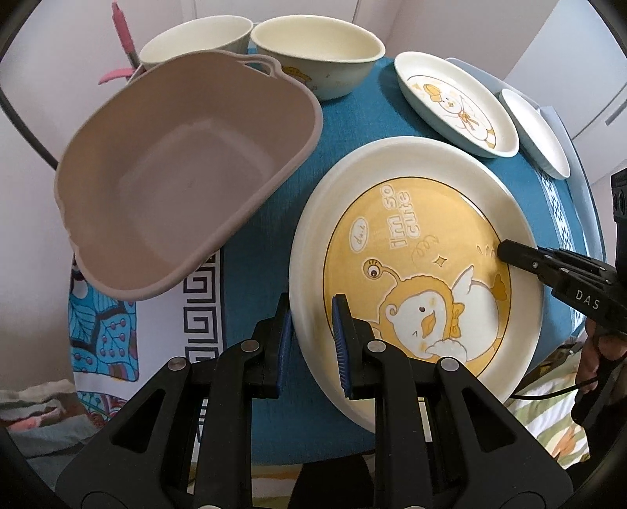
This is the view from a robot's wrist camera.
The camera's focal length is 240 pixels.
- How far does the camera sit from the point at 264,256 (m)?
- 0.133 meters from the camera.
- Can you measure the cream bowl at 317,51 to the brown plastic basin at 183,172 (m)?
- 0.170 meters
- Estimate the distance that separates the point at 202,90 and the point at 317,206. Report lengths in m.
- Around 0.119 meters.
- What depth would a depth sensor at the camera report for the point at 202,90 (m)?
- About 0.125 meters.
